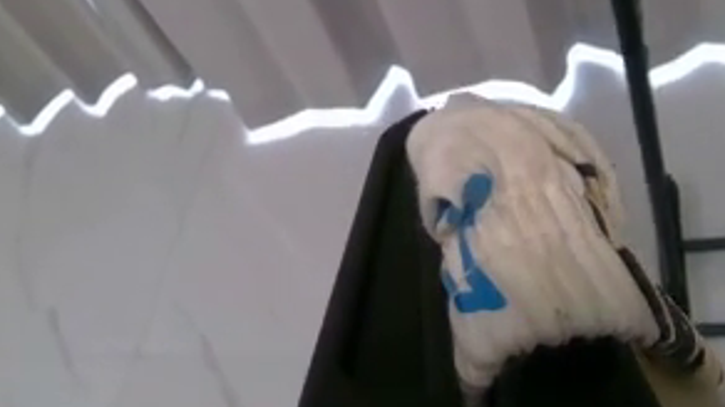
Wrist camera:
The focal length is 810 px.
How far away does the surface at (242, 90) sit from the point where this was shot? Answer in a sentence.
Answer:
The distance between the lens and the surface at (242, 90) is 165 cm.
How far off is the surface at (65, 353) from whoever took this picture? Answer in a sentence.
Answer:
The distance from the camera to the surface at (65, 353) is 153 cm.
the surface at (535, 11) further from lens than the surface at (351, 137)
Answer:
No
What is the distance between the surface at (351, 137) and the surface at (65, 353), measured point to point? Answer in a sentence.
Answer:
The estimated distance from the surface at (65, 353) to the surface at (351, 137) is 67 cm.
